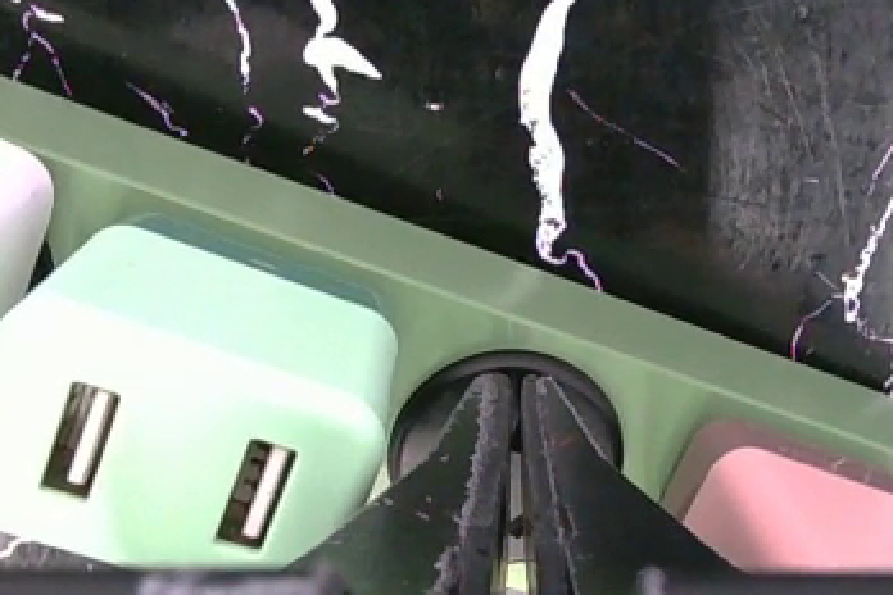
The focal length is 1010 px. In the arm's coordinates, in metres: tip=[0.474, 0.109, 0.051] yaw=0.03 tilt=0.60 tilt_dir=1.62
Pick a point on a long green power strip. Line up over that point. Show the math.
Long green power strip: pixel (452, 298)
Going straight down, the gripper lands at: (511, 400)
Offset right in the picture ≈ -0.010 m
Offset up in the picture ≈ 0.014 m
Picture right, in the arm's axes = (cos(yaw), sin(yaw)) = (cos(0.03), sin(0.03)) = (1.000, 0.030)
Picture up, in the arm's axes = (-sin(yaw), cos(yaw)) = (-0.030, 1.000)
Move = offset right × picture right + offset up × picture up = -0.010 × (1.000, 0.030) + 0.014 × (-0.030, 1.000) = (-0.010, 0.014) m
New position = tip + move = (0.474, 0.109) + (-0.010, 0.014) = (0.464, 0.123) m
Length of the move = √((-0.010)² + 0.014²) = 0.017 m
Lined up before moving (within 0.02 m)? 0.017 < 0.02, so yes
